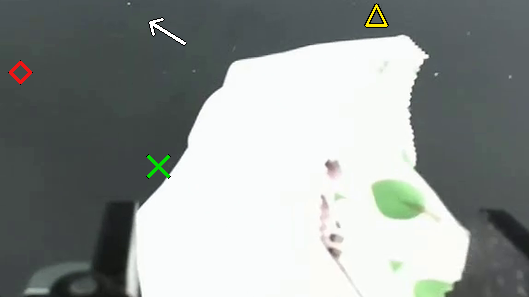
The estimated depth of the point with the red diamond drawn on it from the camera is 423 mm.
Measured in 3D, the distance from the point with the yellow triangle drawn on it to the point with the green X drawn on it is 169 mm.
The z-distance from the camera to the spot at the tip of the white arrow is 422 mm.
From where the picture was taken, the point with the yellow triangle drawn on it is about 432 mm away.
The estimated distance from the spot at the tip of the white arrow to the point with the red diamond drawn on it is 91 mm.
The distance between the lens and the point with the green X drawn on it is 447 mm.
